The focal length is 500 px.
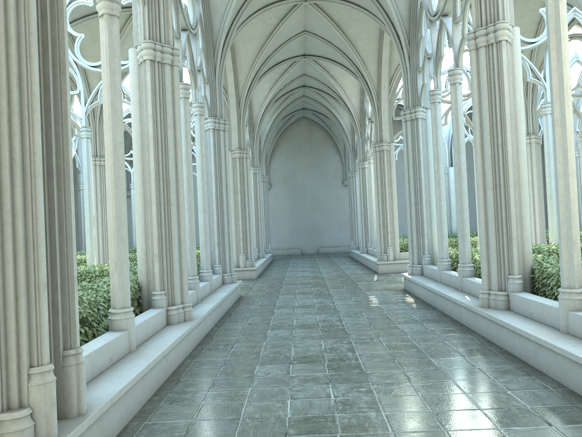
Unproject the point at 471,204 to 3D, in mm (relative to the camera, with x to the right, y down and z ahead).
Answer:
(10198, -787, 28485)

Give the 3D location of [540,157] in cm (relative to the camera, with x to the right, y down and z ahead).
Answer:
(786, -193, 1589)

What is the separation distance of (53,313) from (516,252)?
17.8 ft

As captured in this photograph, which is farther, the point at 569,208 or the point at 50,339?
the point at 569,208

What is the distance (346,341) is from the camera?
21.9 feet

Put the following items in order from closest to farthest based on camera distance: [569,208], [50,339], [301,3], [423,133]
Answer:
[50,339] → [569,208] → [423,133] → [301,3]

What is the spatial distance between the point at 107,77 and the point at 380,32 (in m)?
11.5

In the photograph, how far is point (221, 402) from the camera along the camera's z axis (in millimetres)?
4550

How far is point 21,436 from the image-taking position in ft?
9.25

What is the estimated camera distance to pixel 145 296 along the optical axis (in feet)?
22.1

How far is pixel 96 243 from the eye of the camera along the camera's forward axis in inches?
626

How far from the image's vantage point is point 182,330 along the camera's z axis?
615 cm

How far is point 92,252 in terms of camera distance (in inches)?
453

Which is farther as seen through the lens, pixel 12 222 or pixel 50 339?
pixel 50 339

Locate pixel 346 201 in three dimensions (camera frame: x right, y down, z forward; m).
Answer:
(3.15, -0.95, 28.64)

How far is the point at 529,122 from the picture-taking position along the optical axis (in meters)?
15.8

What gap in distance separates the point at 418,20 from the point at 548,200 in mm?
4922

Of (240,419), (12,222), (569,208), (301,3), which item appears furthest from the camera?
(301,3)

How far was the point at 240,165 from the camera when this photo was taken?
52.0ft

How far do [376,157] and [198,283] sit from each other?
913 centimetres

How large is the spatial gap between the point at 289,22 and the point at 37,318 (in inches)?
533

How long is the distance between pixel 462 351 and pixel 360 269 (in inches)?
449

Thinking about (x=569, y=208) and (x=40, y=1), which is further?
(x=569, y=208)
